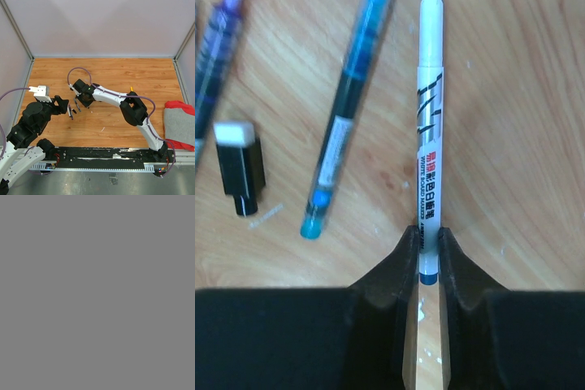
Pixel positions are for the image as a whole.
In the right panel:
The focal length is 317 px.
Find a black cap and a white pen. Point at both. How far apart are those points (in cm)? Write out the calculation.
Black cap: at (239, 166), depth ≈ 12.7 cm
White pen: at (430, 122), depth ≈ 12.2 cm
Offset across the image ≈ 8.0 cm
Depth offset = 12.7 − 12.2 = 0.5 cm
Distance = √(offset across the image² + depth offset²) = √(8.0² + 0.5²) = 8.0 cm
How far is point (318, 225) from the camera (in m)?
0.144
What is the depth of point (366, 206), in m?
0.147
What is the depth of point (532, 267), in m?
0.162
